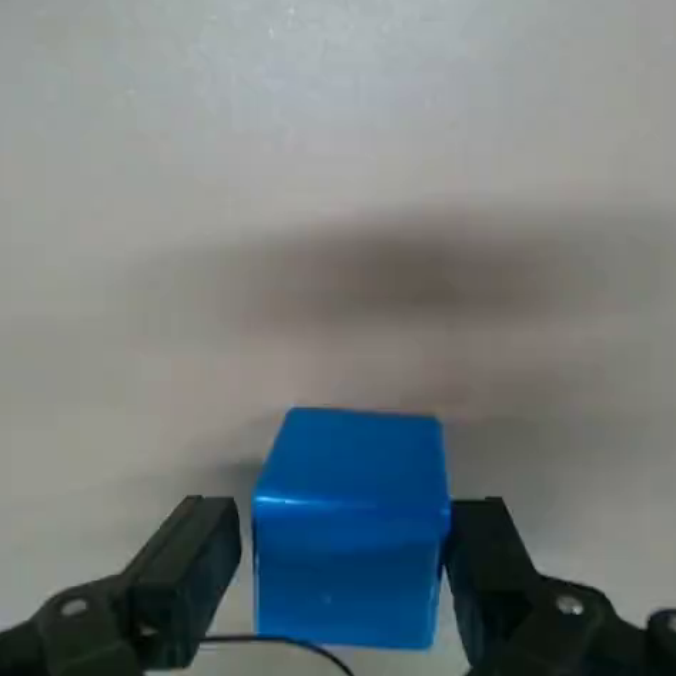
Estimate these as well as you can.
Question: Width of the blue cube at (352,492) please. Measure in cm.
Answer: ~4.8 centimetres

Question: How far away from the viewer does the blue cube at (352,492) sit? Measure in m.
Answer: ~0.136 metres

